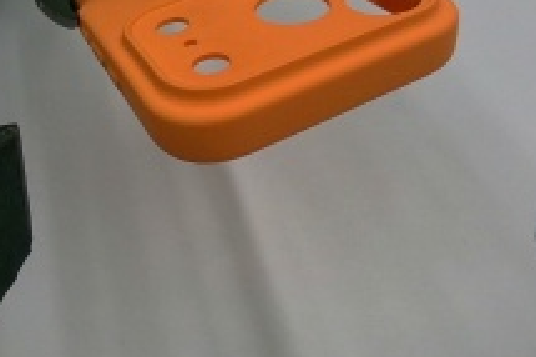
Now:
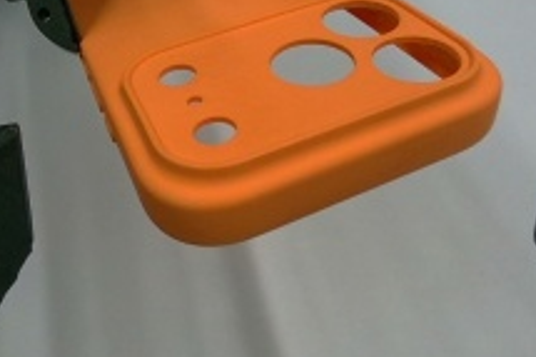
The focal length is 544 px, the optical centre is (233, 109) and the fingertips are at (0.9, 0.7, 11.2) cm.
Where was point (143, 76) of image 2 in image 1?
[141, 28]
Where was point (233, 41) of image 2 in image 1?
out of view
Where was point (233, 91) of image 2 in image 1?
[223, 33]
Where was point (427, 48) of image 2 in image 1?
out of view
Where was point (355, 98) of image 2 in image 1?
[333, 30]
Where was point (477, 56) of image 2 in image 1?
out of view
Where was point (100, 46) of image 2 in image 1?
[98, 10]
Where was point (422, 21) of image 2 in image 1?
out of view
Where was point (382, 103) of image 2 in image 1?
[358, 31]
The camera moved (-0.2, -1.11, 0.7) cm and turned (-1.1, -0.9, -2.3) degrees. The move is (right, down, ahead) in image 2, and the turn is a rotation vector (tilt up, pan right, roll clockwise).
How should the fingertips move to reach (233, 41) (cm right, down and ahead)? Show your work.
Same point in image 1: out of view, so can't triangulate
Estimated depth ≈ 12.0 cm
Right of the camera = (x − centre x) × depth ÷ focal length = (233 − 233) × 12.0 ÷ 544 = 0.0 cm
Down from the camera = (y − centre y) × depth ÷ focal length = (41 − 109) × 12.0 ÷ 544 = -1.5 cm
From the fingertips = (right, down, depth) − fingertips = (0.0, -1.5, 12.0) − (0.9, 0.7, 11.2) = (-0.9, -2.2, 0.8) cm
Is that point where the fingertips would close? no
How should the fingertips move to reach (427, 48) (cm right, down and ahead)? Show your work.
Same point in image 1: out of view, so can't triangulate
Estimated depth ≈ 11.5 cm
Right of the camera = (x − centre x) × depth ÷ focal length = (427 − 233) × 11.5 ÷ 544 = 4.1 cm
Down from the camera = (y − centre y) × depth ÷ focal length = (48 − 109) × 11.5 ÷ 544 = -1.3 cm
From the fingertips = (right, down, depth) − fingertips = (4.1, -1.3, 11.5) − (0.9, 0.7, 11.2) = (3.2, -2.0, 0.3) cm
Is that point where the fingertips would close? maybe
